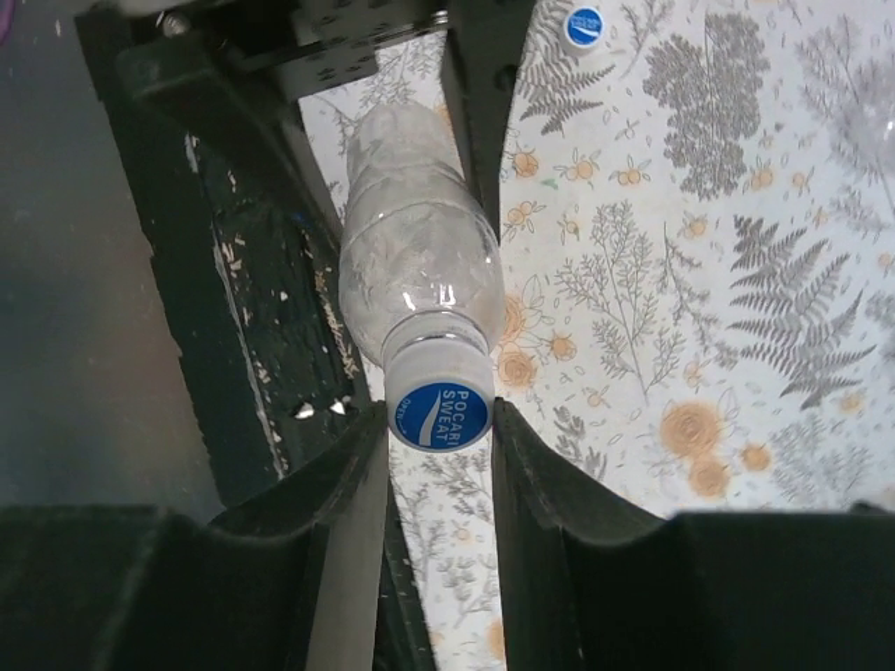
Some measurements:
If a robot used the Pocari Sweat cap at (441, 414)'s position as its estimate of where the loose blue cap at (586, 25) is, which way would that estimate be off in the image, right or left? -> left
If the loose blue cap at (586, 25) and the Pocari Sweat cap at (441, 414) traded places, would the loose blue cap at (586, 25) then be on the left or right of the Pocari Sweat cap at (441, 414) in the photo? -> left
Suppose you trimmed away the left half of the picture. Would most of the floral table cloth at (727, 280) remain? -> yes
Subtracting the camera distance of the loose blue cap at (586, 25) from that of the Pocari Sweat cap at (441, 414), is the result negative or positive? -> negative
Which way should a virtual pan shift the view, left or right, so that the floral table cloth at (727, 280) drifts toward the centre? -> right
